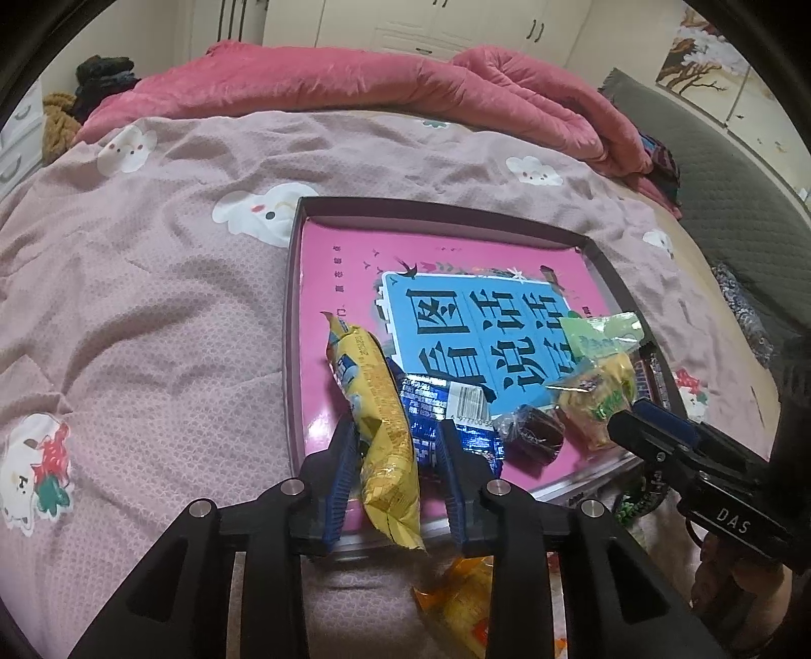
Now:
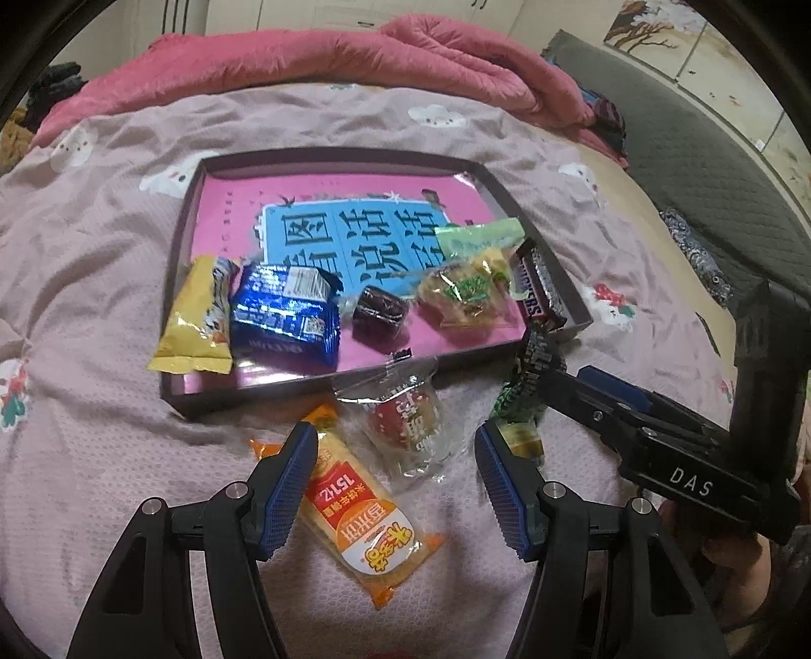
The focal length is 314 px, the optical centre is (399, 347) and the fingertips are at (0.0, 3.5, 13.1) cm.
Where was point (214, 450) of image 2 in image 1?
[363, 596]
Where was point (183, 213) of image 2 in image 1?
[290, 273]
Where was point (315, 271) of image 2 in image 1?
[479, 391]
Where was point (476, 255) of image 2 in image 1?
[605, 359]
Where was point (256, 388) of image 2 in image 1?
[431, 539]
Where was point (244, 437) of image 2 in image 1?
[401, 585]
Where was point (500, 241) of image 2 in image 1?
[620, 339]
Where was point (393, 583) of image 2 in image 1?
out of view
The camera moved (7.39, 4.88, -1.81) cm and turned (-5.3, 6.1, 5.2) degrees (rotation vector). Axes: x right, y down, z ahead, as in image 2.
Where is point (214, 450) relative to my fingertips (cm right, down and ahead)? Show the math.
Match in image 1: (363, 596)
Lens distortion: too large to triangulate
Depth ≈ 13.0 cm
Right of the camera ≈ -9.2 cm
Down from the camera ≈ 5.1 cm
From the fingertips = (right, down, depth) − fingertips = (-9.2, 5.1, 13.0) − (0.0, 3.5, 13.1) = (-9.2, 1.6, -0.1) cm
Between the fingers? no
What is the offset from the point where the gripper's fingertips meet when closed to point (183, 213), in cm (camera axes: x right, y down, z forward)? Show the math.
Match in image 1: (290, 273)
Lens distortion: too large to triangulate
Depth ≈ 17.1 cm
Right of the camera ≈ -15.6 cm
Down from the camera ≈ -9.7 cm
From the fingertips = (right, down, depth) − fingertips = (-15.6, -9.7, 17.1) − (0.0, 3.5, 13.1) = (-15.6, -13.2, 4.0) cm
Between the fingers? no
